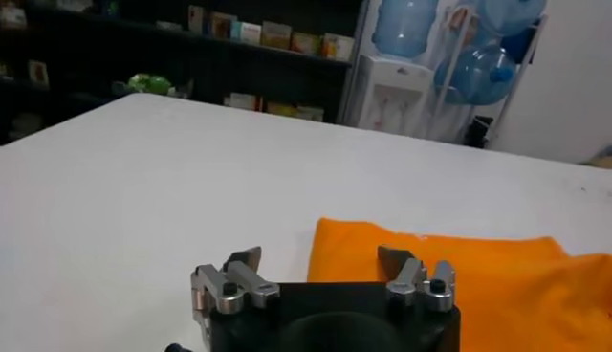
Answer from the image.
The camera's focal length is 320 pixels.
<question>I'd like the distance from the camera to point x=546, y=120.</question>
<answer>195.8 centimeters</answer>
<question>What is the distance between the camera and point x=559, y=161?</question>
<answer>208.8 centimeters</answer>
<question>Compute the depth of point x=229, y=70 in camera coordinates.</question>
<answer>174.5 centimeters</answer>
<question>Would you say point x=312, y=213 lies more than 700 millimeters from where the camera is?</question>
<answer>no</answer>
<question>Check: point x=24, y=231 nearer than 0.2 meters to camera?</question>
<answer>no</answer>
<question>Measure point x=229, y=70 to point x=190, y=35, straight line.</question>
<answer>30.3 centimeters</answer>
